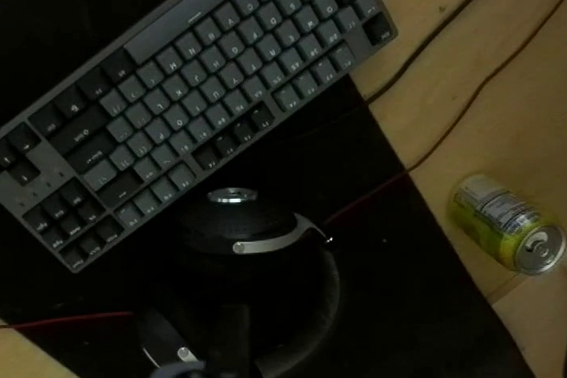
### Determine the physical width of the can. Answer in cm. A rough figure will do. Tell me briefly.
6 centimetres or so.

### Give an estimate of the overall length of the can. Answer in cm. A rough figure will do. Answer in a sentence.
It comes to about 13 centimetres.

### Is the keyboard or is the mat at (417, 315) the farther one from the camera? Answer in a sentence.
The mat is deeper.

